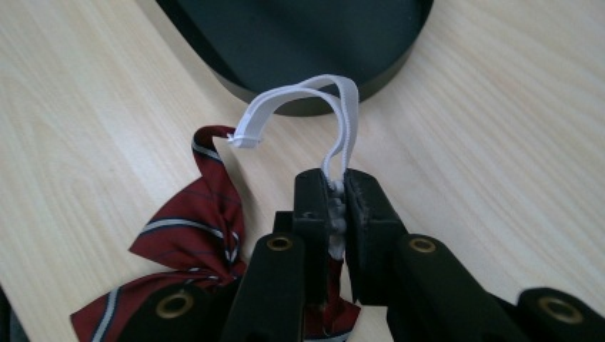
(1) Please tell me the depth of the black oval tray at (300,43) as seen from the camera. Round it. Tell me briefly.
Solution: Maybe 8 in.
(2) From the camera's point of view, is the spot at pixel (480,210) more than 4.3 in away? Write 1 for yes and 0 for no.
Solution: 1
(3) How far is it from the black oval tray at (300,43) over to the spot at pixel (570,26)? Round it. Tell me briefly.
Solution: Just about 7 in.
(4) How far back from the lens is the spot at pixel (521,160)? Round it. Tell me briefly.
Solution: Estimated at 7 in.
(5) Check whether the distance from the camera to the spot at pixel (378,33) is below 3.6 in. Write 1 for yes and 0 for no.
Solution: 0
